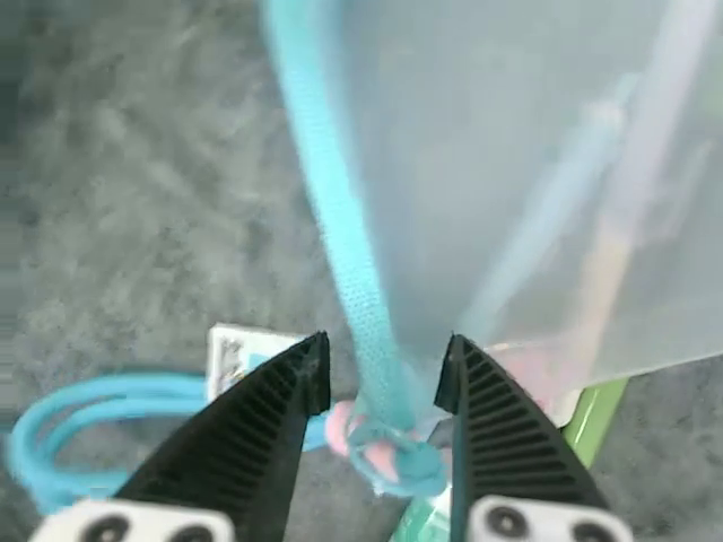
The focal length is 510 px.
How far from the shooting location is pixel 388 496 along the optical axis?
0.176 meters

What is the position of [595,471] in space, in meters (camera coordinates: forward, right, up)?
(0.177, 0.077, -0.069)

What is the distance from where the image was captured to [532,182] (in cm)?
14.4

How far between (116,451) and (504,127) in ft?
0.509

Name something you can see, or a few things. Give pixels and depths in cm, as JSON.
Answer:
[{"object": "pouch", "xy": [510, 169], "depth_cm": 14.3}]

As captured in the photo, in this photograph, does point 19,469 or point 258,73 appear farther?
point 19,469

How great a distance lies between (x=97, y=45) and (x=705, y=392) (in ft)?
0.686

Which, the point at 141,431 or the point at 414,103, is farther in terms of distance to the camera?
the point at 141,431

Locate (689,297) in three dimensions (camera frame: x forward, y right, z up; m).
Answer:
(0.159, 0.099, -0.008)

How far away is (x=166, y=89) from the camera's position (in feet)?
0.436

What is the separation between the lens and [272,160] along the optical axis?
0.457 ft

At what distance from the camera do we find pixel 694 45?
136 millimetres

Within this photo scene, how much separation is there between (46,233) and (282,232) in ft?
0.216

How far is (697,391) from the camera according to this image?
6.68 inches

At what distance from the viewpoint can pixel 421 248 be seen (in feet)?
0.488

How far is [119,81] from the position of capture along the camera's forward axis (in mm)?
132
